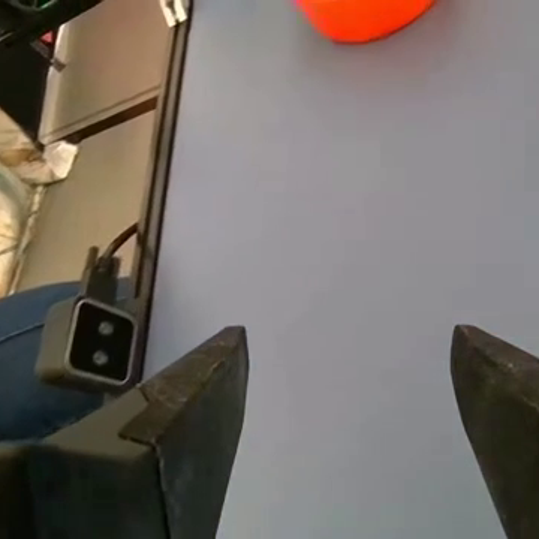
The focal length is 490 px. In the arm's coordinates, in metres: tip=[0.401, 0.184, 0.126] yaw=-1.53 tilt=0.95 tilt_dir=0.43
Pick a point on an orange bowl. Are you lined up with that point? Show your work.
Orange bowl: pixel (349, 23)
Spot straight below the gripper: (467, 432)
Offset right in the picture ≈ -0.027 m
Offset up in the picture ≈ 0.246 m
Picture right, in the arm's axes = (cos(yaw), sin(yaw)) = (cos(-1.53), sin(-1.53)) = (0.041, -0.999)
Picture up, in the arm's axes = (-sin(yaw), cos(yaw)) = (0.999, 0.041)
Move = offset right × picture right + offset up × picture up = -0.027 × (0.041, -0.999) + 0.246 × (0.999, 0.041) = (0.245, 0.037) m
New position = tip + move = (0.401, 0.184) + (0.245, 0.037) = (0.646, 0.221) m
Distance to move = √(0.245² + 0.037²) = 0.248 m
Lined up (within 0.02 m)? 0.248 ≥ 0.02, so no
